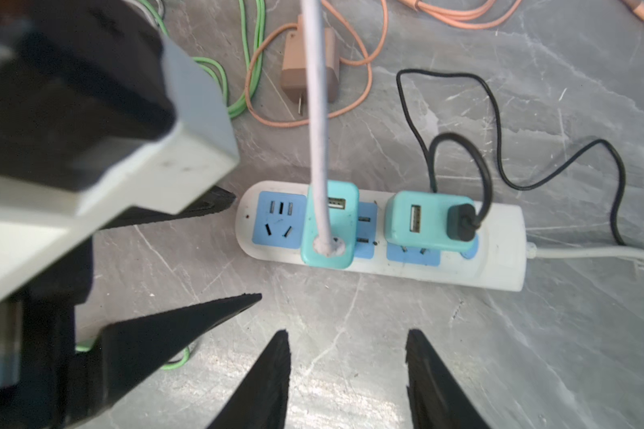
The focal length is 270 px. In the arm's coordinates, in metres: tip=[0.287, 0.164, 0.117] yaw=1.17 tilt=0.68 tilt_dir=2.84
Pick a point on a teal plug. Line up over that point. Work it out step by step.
Teal plug: pixel (417, 210)
Going straight down, the gripper lands at: (361, 298)
Error right in the image ≈ 0.030 m
Error up in the image ≈ 0.050 m
Image right, in the arm's axes = (cos(yaw), sin(yaw)) = (cos(1.17), sin(1.17)) = (0.390, 0.921)
Image up, in the arm's axes = (-sin(yaw), cos(yaw)) = (-0.921, 0.390)
Move = error right × image right + error up × image up = 0.030 × (0.390, 0.921) + 0.050 × (-0.921, 0.390) = (-0.034, 0.047) m
New position = tip + move = (0.287, 0.164) + (-0.034, 0.047) = (0.253, 0.211) m
Length of the move = √((-0.034)² + 0.047²) = 0.058 m
Lined up before moving (within 0.02 m)? 0.058 ≥ 0.02, so no
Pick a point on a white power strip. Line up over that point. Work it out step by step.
White power strip: pixel (495, 269)
Going straight down, the gripper lands at: (361, 298)
Error right in the image ≈ 0.084 m
Error up in the image ≈ 0.022 m
Image right, in the arm's axes = (cos(yaw), sin(yaw)) = (cos(1.17), sin(1.17)) = (0.390, 0.921)
Image up, in the arm's axes = (-sin(yaw), cos(yaw)) = (-0.921, 0.390)
Move = error right × image right + error up × image up = 0.084 × (0.390, 0.921) + 0.022 × (-0.921, 0.390) = (0.012, 0.086) m
New position = tip + move = (0.287, 0.164) + (0.012, 0.086) = (0.299, 0.250) m
Length of the move = √(0.012² + 0.086²) = 0.087 m
Lined up before moving (within 0.02 m)? 0.087 ≥ 0.02, so no
